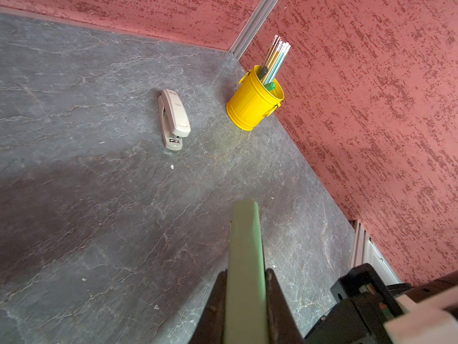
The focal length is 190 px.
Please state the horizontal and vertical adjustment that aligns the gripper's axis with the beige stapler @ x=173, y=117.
Left by 115 mm, up by 19 mm.
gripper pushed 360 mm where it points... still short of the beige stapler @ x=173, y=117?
No.
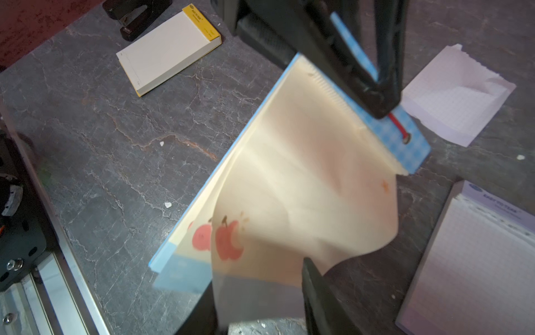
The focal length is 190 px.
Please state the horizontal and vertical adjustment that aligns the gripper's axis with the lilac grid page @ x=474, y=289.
Right by 189 mm, down by 81 mm.
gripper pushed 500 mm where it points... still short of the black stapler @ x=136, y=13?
No.
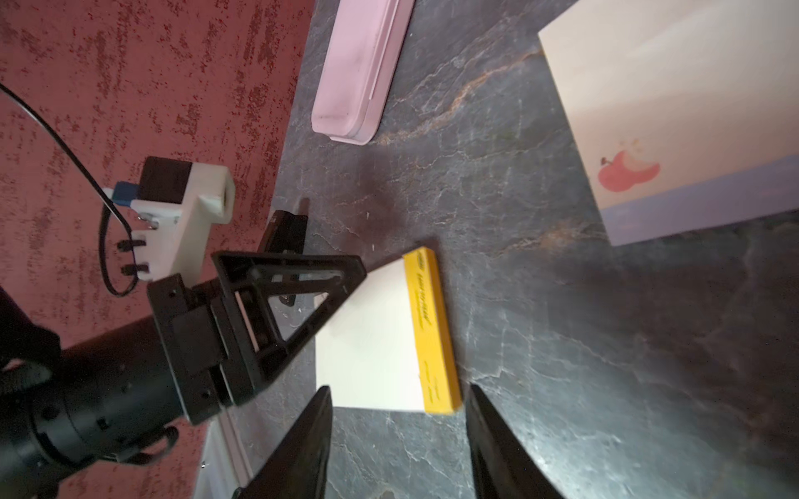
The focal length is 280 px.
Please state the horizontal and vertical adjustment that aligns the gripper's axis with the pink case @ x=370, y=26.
Left by 22 mm, up by 135 mm.
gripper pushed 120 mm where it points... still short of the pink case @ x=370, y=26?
Yes.
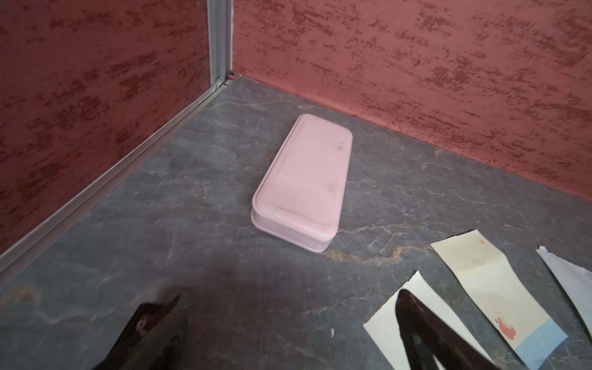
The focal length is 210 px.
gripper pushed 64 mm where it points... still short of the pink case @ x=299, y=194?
Yes.
